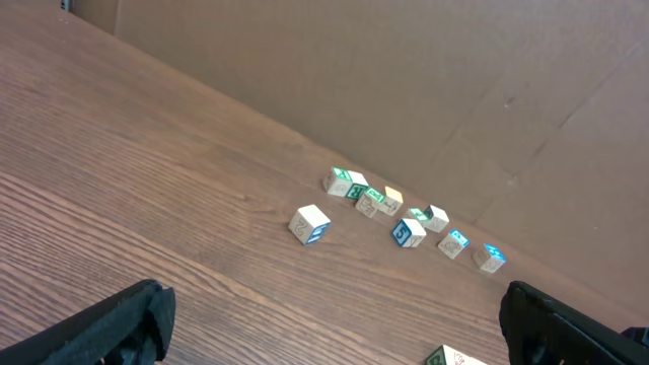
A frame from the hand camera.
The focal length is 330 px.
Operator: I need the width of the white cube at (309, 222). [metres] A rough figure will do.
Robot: 0.04 metres.
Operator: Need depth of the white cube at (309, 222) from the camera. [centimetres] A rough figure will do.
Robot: 36 centimetres.
